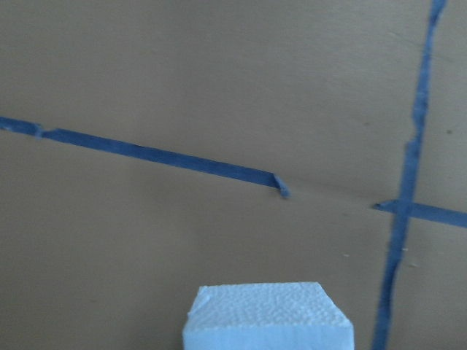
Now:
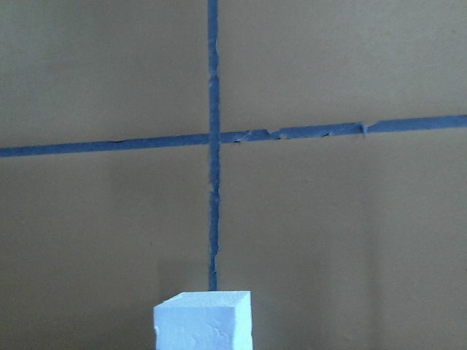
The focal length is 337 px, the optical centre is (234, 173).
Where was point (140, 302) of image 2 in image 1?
out of view
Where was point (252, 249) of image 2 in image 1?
out of view
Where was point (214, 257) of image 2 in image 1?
out of view
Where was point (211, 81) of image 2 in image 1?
out of view
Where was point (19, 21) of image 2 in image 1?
out of view
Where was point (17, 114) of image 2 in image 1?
out of view
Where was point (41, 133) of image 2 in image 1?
out of view
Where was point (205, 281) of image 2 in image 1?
out of view
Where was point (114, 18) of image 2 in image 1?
out of view
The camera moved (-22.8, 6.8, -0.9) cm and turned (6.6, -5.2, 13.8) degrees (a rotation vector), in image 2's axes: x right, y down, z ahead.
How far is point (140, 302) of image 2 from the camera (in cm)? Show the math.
Same point in image 1: out of view, so can't triangulate
Depth by eye ≈ 29.8 cm
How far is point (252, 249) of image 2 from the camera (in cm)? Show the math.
Same point in image 1: out of view, so can't triangulate
Depth by eye ≈ 28.5 cm
